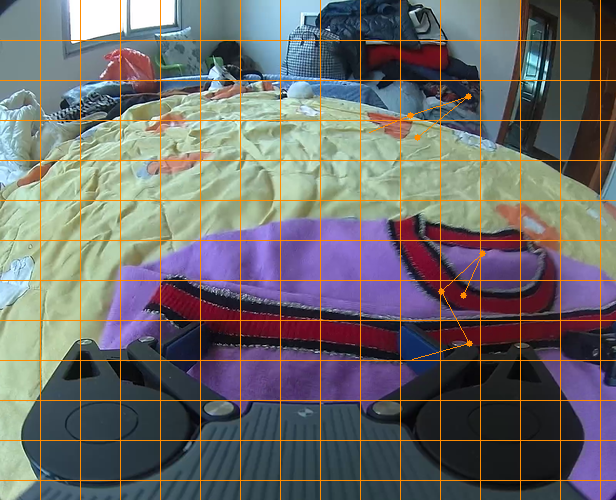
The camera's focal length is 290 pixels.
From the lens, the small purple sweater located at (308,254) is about 195 mm away.
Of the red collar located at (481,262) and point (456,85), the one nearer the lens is the red collar located at (481,262).
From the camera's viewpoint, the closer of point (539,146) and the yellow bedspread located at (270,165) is the yellow bedspread located at (270,165).
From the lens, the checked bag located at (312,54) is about 1421 mm away.
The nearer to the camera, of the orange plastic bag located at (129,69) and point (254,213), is point (254,213).
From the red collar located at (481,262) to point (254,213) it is 186 mm.
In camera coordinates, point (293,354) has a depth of 134 mm.
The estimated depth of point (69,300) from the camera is 159 mm.
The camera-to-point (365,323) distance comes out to 147 mm.
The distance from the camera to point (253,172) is 280 mm.
